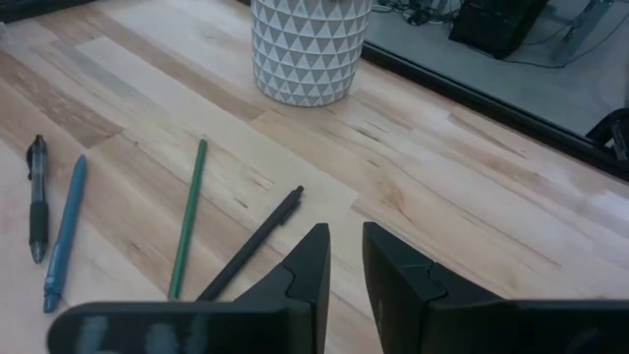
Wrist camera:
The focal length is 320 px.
### The blue pen @ (60, 260) sideways from the fingers: how far?
Roughly 0.198 metres left.

### Gripper pointing at the white patterned pot @ (309, 30) with under 0.03 metres of offset from its axis? (Y/N)
N

### what sideways move puts the gripper in line with the green pencil @ (195, 186)?
Roughly 0.122 metres left.

### In this picture, the black pen @ (35, 153) is left of the gripper or right?
The answer is left.

### Would the hand remain short of the green pencil @ (195, 186) following a 0.1 metres forward move along its axis? (Y/N)
Y

### In the image, to point at the blue pen @ (60, 260), up or down for the end effector?
Down, as the camera sees it.

